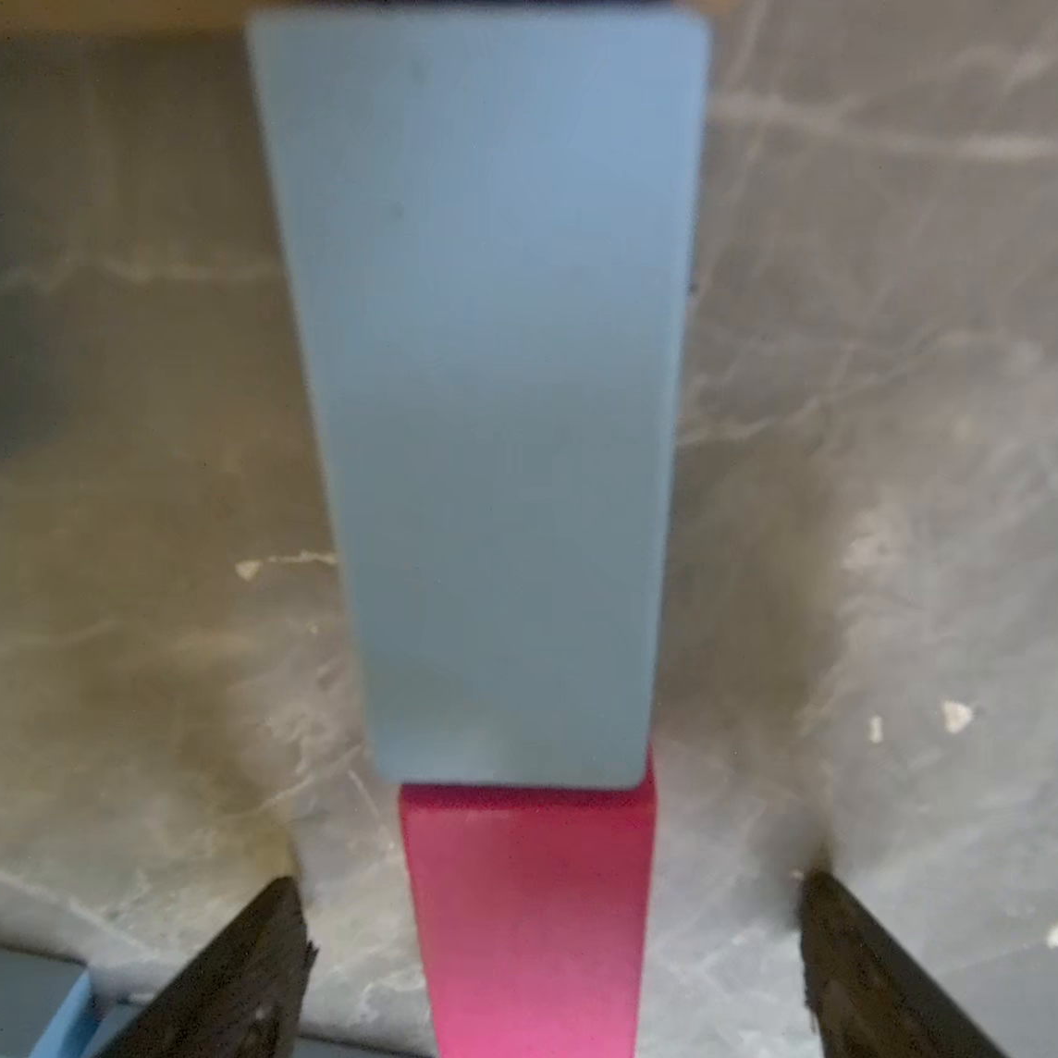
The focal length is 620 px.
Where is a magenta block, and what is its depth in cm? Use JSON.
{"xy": [532, 865], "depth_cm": 7.0}
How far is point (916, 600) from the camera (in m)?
0.070
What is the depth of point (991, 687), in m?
0.075
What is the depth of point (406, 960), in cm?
10.3
